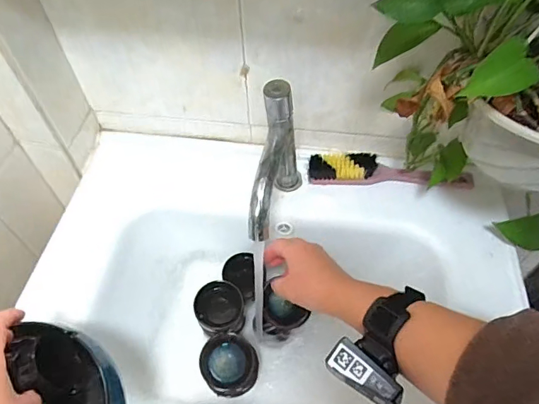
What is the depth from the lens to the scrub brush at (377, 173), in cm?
59.9
